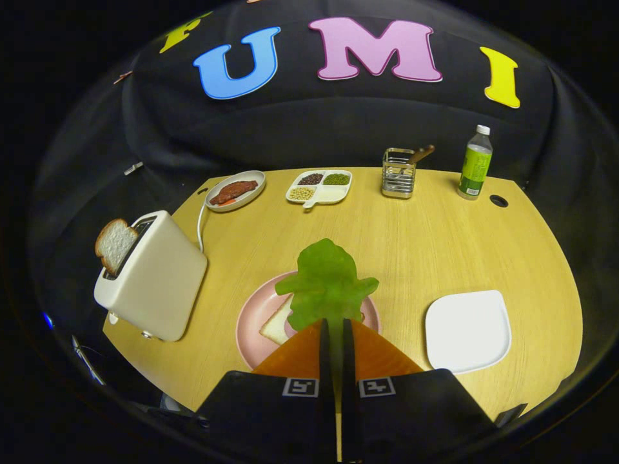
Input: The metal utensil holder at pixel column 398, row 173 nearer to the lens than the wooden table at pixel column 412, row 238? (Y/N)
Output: N
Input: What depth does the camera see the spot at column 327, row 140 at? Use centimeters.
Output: 62.6cm
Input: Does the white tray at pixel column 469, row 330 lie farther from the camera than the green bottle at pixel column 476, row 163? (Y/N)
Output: N
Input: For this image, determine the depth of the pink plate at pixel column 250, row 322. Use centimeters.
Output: 26.4cm
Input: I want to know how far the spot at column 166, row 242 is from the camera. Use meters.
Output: 0.298m
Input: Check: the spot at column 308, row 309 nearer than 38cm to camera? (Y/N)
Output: Y
